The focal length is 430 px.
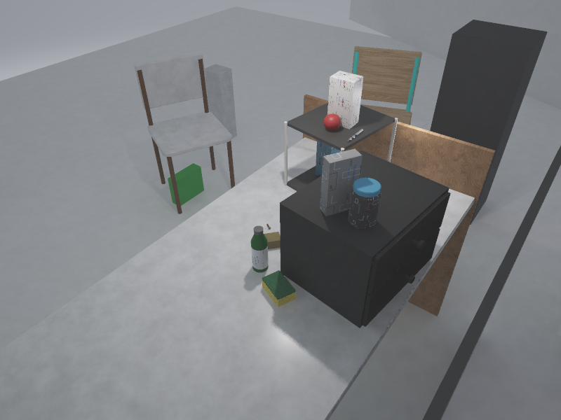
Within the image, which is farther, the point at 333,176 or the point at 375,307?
the point at 375,307

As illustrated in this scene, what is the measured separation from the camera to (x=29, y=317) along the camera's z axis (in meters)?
2.183

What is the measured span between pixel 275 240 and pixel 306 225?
12.16 inches

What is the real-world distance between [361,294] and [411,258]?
0.712ft

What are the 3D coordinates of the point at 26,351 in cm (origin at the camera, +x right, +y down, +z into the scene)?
(-69.5, 38.6, 118.9)

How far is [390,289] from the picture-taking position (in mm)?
1255

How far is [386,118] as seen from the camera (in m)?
1.628

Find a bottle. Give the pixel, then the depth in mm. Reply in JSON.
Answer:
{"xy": [259, 250], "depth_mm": 1346}

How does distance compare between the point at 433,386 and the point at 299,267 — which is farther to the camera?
the point at 433,386

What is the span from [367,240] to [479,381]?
1220mm

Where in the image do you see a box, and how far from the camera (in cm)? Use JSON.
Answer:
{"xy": [339, 180], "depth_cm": 112.3}

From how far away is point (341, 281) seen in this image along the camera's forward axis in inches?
47.04

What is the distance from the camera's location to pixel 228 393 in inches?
42.91

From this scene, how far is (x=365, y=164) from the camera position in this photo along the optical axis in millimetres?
1385

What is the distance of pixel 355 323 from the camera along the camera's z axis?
4.065 ft

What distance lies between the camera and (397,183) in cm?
129.9

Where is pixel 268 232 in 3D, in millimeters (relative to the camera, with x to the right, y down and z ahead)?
(-44, 82, 1560)

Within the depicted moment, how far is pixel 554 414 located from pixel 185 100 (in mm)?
2549

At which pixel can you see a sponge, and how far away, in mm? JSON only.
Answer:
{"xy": [278, 288], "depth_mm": 1302}
